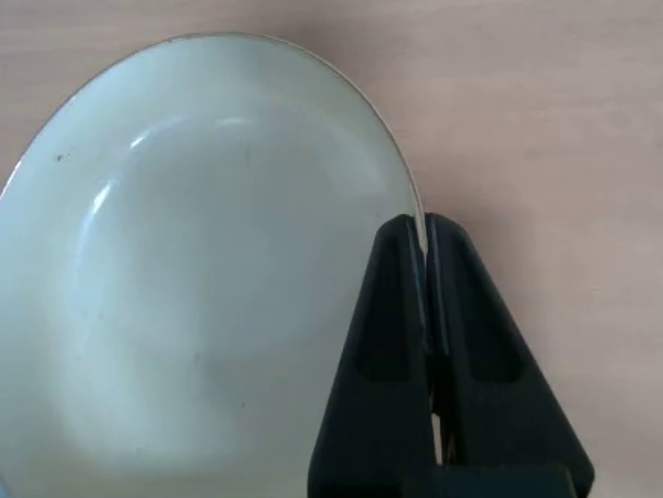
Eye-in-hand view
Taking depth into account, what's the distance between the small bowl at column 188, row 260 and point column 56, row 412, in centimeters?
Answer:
5.9
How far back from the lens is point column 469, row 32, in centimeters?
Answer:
19.6
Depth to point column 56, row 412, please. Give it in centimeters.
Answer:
15.9
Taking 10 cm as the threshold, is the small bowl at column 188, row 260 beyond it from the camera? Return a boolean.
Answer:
True
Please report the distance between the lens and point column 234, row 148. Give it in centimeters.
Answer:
16.4
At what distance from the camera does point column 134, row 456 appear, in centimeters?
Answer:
15.5
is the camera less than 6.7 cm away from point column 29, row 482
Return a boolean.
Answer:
False
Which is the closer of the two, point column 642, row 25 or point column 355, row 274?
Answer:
point column 355, row 274
